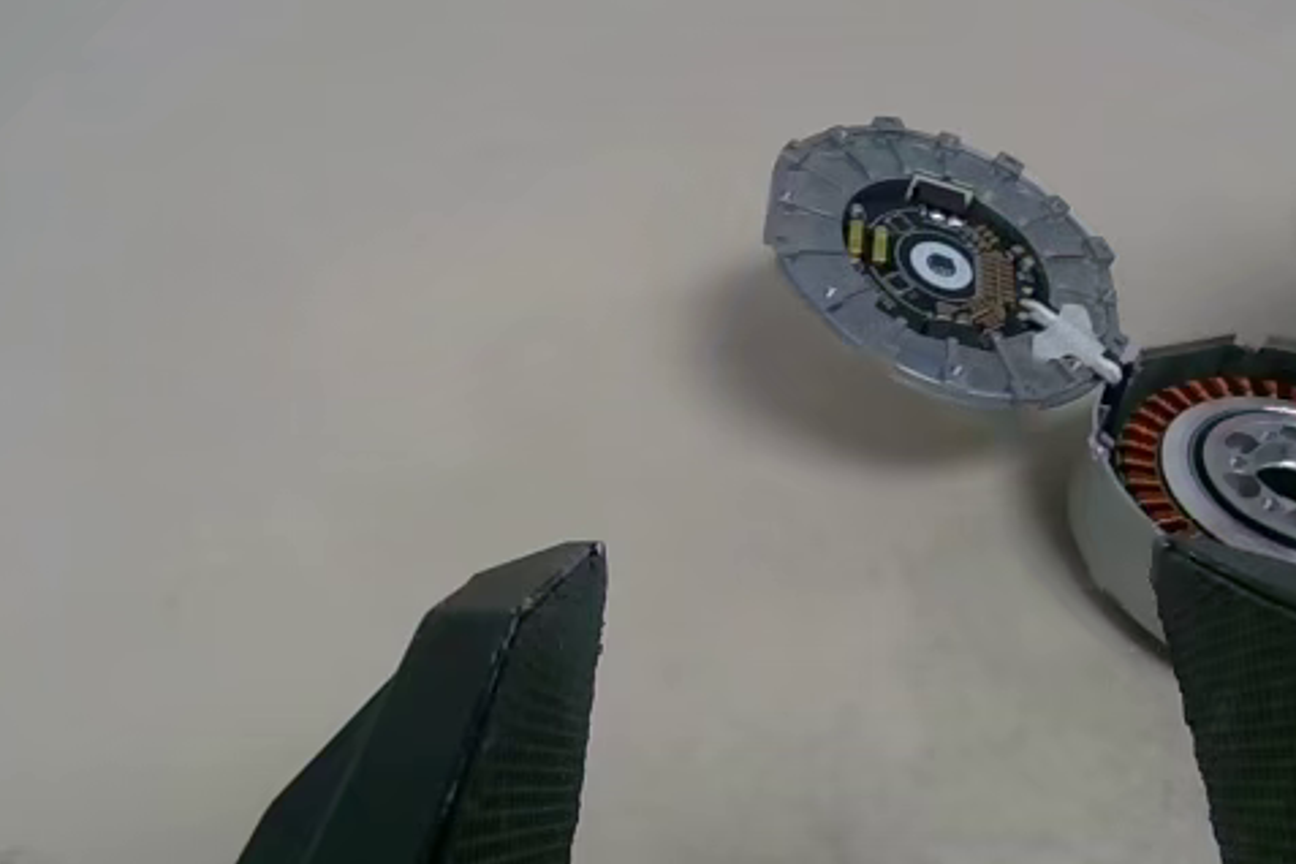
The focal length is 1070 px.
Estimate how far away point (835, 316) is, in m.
0.226
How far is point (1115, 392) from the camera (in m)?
0.230
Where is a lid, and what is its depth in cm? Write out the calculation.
Pixel: (919, 243)
Opposite edges: (804, 138), (1091, 389)
Size in pixels = √((1091 - 804)² + (389 - 138)²) = 381 px
Real size ≈ 9.0 cm
Depth = focal length × real size / size in pixels = 1070 × 9.0 / 381 = 25.3 cm
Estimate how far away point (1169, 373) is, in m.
0.235
